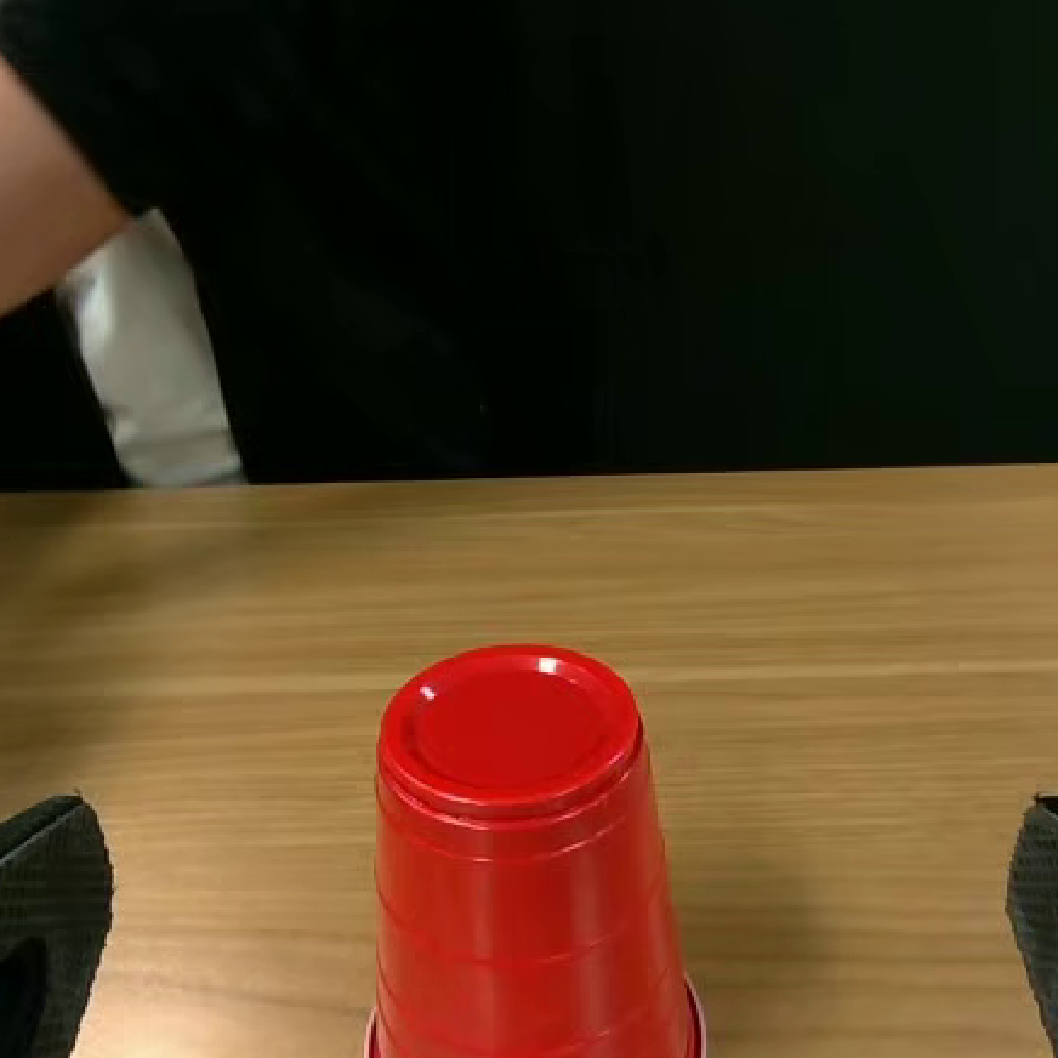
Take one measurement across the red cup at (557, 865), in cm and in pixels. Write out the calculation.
Physical size: about 7.0 cm
Edges: (377, 865), (666, 865)
Apparent size = 666 - 377 = 289 px
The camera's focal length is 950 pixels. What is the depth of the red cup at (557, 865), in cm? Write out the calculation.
Distance from the camera = focal length * physical size / apparent size = 950 * 7.0 / 289 = 23.0 cm
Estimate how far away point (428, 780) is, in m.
0.21
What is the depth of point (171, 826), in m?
0.36
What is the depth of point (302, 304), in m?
0.61
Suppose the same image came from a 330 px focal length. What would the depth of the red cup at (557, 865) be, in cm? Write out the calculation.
Distance from the camera = focal length * physical size / apparent size = 330 * 7.0 / 289 = 8.0 cm
